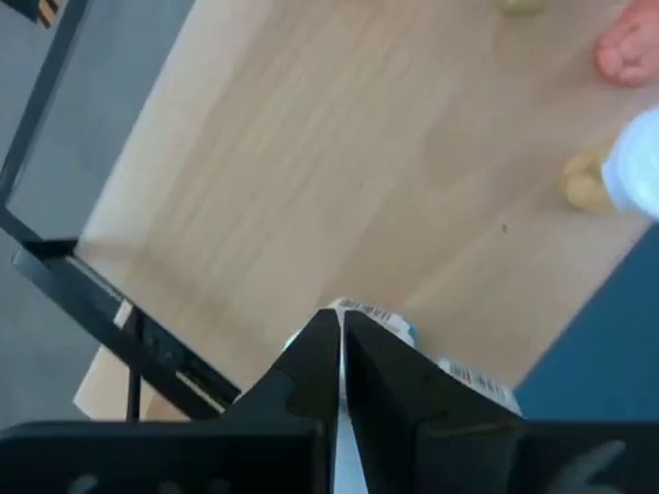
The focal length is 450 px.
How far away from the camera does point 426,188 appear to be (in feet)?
0.563

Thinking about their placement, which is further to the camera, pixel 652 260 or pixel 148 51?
pixel 148 51

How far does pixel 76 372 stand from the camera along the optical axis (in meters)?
1.417

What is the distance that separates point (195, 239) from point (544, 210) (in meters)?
0.140

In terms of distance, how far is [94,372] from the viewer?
15.53 inches

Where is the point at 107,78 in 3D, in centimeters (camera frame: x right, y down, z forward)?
(-66.9, -50.7, 129.7)

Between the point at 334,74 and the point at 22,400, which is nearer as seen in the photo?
the point at 334,74

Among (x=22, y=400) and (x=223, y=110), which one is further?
(x=22, y=400)

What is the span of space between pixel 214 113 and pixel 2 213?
164.8 centimetres

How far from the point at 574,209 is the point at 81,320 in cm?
19.1

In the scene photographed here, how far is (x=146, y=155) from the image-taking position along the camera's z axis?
0.199 meters

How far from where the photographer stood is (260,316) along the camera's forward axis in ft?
0.628

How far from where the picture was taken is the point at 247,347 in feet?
0.636

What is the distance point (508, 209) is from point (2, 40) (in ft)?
5.885

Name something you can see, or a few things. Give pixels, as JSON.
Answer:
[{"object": "white bottle", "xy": [376, 319]}]

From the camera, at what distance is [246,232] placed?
19.0 cm

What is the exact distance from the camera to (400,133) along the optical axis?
0.172m

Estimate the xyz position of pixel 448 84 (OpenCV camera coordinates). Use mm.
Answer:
(43, -60, 167)
